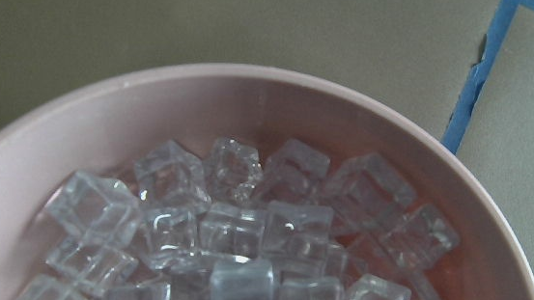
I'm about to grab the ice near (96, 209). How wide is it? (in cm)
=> about 3.1 centimeters
